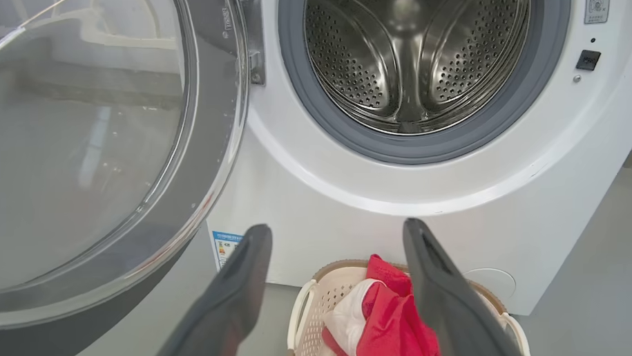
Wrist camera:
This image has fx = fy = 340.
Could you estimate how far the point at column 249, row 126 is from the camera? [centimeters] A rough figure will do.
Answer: 44 cm.
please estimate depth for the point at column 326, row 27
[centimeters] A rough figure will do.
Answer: 66 cm.
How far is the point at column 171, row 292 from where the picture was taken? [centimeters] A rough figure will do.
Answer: 62 cm.
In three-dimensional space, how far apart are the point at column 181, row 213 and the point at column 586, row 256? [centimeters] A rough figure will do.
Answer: 83 cm.
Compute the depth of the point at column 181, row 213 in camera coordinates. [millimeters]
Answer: 268 mm.
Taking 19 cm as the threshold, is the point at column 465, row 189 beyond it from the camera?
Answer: Yes.
